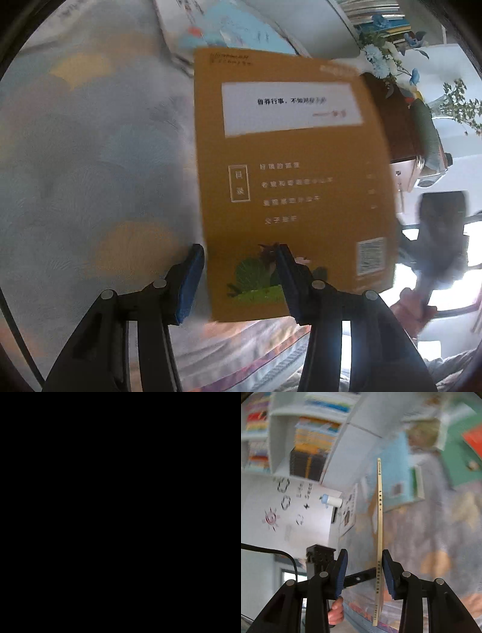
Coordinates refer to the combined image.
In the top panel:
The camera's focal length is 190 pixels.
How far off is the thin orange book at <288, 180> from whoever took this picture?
Somewhere near 120 mm.
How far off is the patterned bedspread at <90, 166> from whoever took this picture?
Somewhere near 81 mm.
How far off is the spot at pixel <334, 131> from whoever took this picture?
Somewhere near 121 mm.
